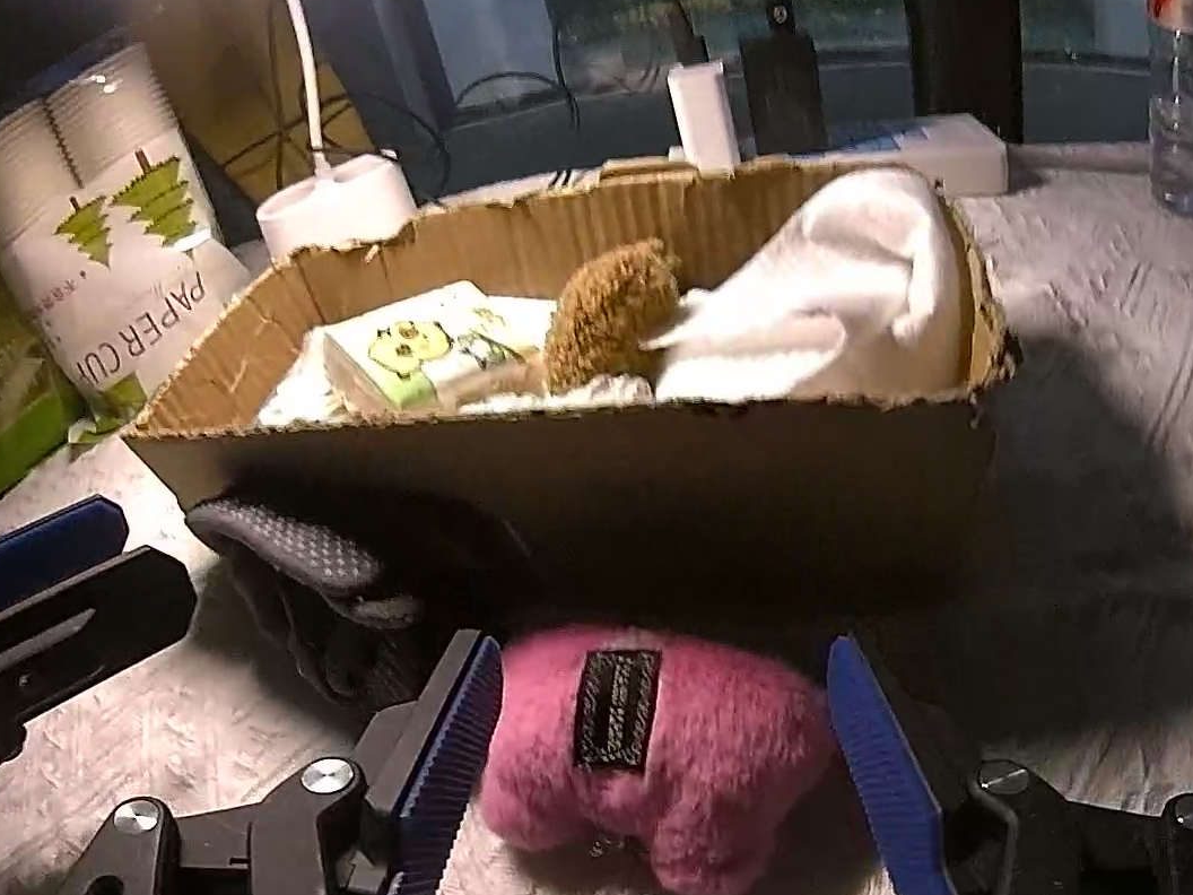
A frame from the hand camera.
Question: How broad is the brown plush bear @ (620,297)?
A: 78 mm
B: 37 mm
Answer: B

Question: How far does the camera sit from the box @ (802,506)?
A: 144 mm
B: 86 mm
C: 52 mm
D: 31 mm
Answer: A

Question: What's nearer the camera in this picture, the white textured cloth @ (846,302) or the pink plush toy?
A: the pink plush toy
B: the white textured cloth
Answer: A

